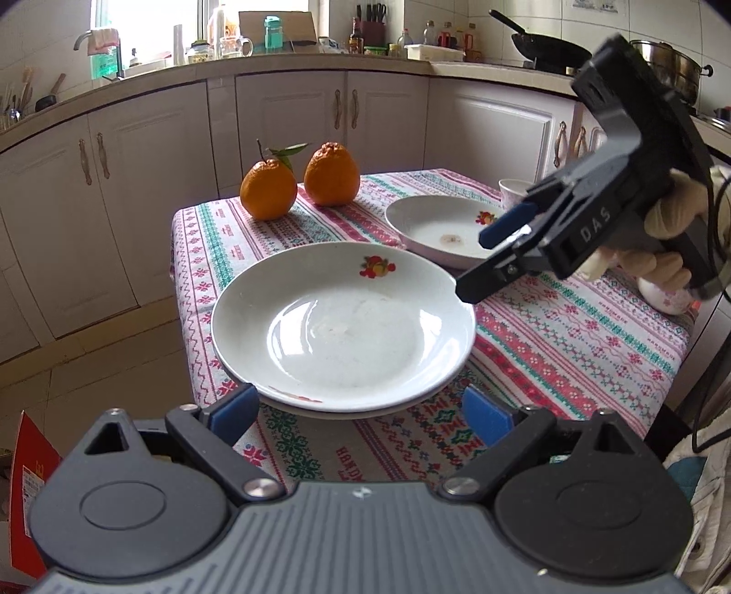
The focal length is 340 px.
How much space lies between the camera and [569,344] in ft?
0.836

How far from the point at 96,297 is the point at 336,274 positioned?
1.051m

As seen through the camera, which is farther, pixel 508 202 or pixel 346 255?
pixel 508 202

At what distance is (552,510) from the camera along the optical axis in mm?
48

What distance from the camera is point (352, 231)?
0.412m

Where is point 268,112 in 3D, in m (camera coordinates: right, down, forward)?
(-0.291, -0.608, 0.914)

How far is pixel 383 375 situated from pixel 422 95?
4.257 feet

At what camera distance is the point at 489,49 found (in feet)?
4.083

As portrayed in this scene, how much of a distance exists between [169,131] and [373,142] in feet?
2.373

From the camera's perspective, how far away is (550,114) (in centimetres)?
77.1

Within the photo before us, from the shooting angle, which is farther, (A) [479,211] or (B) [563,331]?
(A) [479,211]

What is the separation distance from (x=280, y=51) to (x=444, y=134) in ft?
2.414

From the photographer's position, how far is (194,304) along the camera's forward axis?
28.7 centimetres

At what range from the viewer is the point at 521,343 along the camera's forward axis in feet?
0.845

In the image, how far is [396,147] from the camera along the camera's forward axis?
122.8cm

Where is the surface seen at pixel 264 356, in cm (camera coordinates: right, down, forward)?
(-6.5, 3.3, 21.9)

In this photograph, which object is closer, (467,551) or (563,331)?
(467,551)

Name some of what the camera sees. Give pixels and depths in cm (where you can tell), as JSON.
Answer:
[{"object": "large white plate", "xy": [343, 329], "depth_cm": 25.0}, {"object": "patterned tablecloth", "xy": [571, 329], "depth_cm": 27.1}, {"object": "smaller white plate", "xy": [447, 229], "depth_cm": 42.9}, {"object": "white cup", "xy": [514, 190]}, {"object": "flowered bowl", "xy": [663, 297]}]
